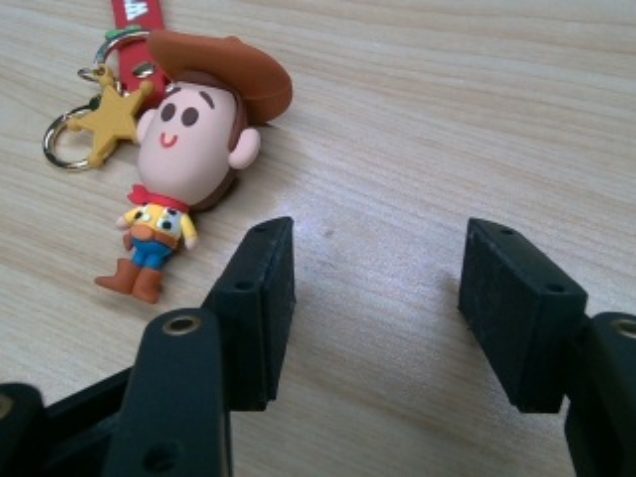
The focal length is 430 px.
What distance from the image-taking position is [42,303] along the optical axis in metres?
0.115

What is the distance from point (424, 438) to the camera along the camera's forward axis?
3.68 inches

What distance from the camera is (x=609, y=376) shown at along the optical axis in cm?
5.5

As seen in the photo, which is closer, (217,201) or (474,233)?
(474,233)

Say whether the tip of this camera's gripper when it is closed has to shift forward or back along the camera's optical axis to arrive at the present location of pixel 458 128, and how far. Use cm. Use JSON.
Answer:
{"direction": "forward", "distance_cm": 2.1}

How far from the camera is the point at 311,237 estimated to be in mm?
118

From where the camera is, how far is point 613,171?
121mm

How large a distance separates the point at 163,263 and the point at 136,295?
0.013m

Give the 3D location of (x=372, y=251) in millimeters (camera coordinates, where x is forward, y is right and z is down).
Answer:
(115, 15, 3)

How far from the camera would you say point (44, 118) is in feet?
0.478

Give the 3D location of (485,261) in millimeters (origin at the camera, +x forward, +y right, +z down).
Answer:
(81, 32, 4)

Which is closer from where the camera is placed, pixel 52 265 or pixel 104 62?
pixel 52 265

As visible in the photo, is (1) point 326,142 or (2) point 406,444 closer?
(2) point 406,444

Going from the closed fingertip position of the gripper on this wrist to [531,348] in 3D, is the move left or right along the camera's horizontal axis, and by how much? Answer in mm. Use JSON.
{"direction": "right", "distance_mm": 19}

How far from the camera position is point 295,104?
141mm

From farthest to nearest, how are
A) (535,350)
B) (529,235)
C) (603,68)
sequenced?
(603,68), (529,235), (535,350)

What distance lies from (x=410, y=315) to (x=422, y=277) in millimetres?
11

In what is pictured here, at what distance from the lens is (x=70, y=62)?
0.158m

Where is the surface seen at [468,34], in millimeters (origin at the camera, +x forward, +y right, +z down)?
(152, 54, -73)

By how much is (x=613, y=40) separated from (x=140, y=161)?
6.35 inches

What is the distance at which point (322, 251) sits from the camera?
116 mm

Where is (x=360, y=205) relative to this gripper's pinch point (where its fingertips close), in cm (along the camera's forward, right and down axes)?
(1.0, -0.3, -1.6)

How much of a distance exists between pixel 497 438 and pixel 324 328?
46mm

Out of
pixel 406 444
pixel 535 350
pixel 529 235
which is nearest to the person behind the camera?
pixel 535 350

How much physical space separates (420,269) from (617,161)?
0.230 ft

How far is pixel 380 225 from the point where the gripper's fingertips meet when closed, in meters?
0.012
